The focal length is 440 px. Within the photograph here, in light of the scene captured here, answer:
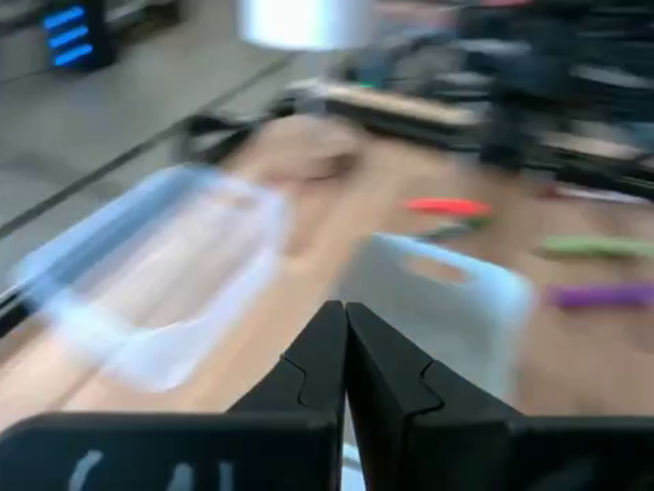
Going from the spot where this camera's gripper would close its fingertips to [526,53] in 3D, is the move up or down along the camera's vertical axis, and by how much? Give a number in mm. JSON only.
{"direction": "up", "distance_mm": 217}

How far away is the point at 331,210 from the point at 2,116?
303.0 centimetres

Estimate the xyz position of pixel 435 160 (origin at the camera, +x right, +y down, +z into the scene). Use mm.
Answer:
(165, -130, 682)

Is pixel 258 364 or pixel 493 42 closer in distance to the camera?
pixel 258 364

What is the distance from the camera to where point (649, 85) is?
415 mm

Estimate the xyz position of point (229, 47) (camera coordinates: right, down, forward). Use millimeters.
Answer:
(-872, -1768, 3908)

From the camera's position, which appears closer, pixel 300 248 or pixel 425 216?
pixel 300 248

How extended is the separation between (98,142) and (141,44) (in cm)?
178.4

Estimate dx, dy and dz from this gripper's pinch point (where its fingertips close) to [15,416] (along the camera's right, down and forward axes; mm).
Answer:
(-235, 106, 202)

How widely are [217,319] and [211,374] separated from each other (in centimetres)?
5.0

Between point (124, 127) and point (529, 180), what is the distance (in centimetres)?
261.7

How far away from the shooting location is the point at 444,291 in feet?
1.292

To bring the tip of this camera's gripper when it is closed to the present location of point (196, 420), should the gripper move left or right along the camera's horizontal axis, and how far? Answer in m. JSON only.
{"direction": "left", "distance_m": 0.016}

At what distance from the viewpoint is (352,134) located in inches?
25.82

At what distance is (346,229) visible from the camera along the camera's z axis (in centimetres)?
52.3

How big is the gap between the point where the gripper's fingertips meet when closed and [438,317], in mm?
315

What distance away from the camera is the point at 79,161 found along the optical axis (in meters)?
2.344

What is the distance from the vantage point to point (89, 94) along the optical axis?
9.794 feet

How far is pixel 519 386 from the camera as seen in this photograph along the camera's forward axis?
1.226 feet

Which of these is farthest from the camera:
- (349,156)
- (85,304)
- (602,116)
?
(349,156)

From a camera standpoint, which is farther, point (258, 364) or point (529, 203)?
point (529, 203)

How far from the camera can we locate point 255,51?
3.849m

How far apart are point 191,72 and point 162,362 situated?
3.487 metres

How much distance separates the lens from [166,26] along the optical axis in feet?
13.834

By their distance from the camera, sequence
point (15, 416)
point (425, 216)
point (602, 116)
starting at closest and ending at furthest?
point (15, 416)
point (602, 116)
point (425, 216)

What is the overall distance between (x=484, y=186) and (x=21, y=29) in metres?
3.431

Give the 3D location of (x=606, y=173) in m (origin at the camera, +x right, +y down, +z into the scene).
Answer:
(0.403, -0.103, 0.649)
